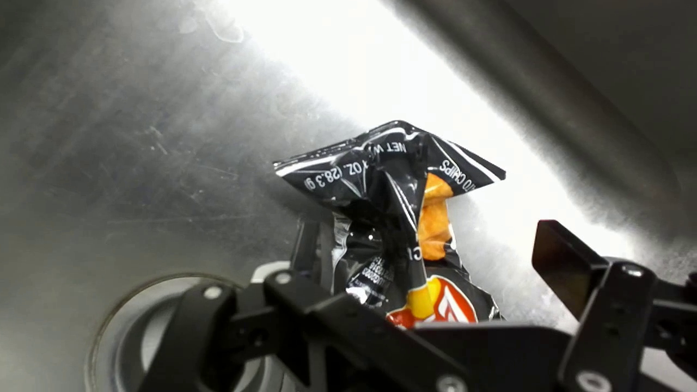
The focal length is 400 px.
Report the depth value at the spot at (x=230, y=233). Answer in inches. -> 9.5
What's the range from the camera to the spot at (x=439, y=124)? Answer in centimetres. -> 24.6
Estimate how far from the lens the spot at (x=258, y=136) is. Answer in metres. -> 0.237
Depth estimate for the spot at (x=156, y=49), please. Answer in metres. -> 0.226
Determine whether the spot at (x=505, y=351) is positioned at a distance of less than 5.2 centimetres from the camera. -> no
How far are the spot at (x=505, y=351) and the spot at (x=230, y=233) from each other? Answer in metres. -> 0.188
